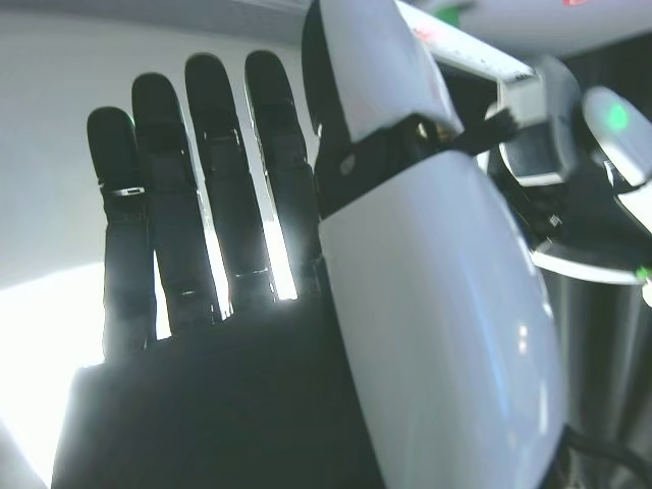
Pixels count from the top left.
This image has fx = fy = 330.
Looking through the camera, point x=91, y=72 is about 9.7 inches away.
The camera is separated from point x=33, y=59 by 8.8 inches.
The z-distance from the camera to point x=76, y=76 is 9.5 inches.
A straight line from point x=29, y=239 to point x=62, y=80 would be 4.9 inches long.
In this image, the depth of point x=62, y=80 is roughly 9.2 inches.
